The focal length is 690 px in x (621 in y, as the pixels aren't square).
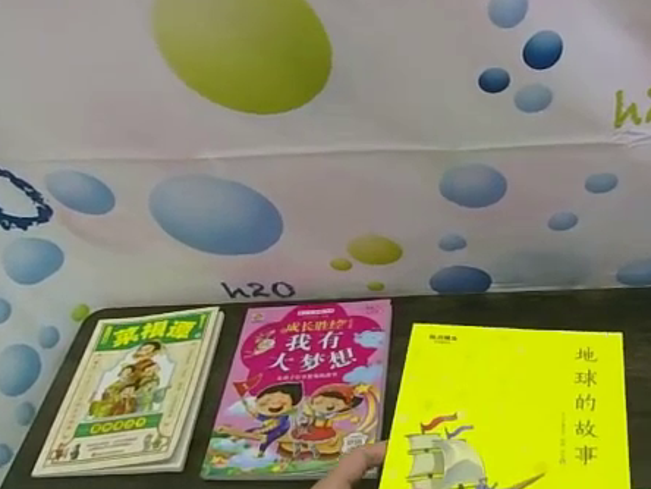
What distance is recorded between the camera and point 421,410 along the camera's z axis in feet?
1.61

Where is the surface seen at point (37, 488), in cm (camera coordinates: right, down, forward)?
(-26.2, 24.9, 65.6)

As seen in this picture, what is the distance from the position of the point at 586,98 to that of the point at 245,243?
0.37 meters

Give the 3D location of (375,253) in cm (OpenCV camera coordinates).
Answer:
(5.2, 1.0, 70.7)

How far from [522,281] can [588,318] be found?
8.3 cm

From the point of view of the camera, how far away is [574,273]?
0.71 metres

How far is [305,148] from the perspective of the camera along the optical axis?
0.58m

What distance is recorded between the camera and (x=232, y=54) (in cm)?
52.0

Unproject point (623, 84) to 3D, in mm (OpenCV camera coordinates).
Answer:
(222, -133, 502)

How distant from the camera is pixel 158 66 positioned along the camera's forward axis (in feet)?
1.79

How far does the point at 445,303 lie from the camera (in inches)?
28.82

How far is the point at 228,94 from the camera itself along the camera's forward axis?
54.9cm

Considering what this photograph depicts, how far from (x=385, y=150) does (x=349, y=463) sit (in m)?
0.27

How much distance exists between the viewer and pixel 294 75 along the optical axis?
52.0 cm

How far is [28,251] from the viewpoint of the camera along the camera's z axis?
2.436 ft

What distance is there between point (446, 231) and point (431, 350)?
6.83 inches
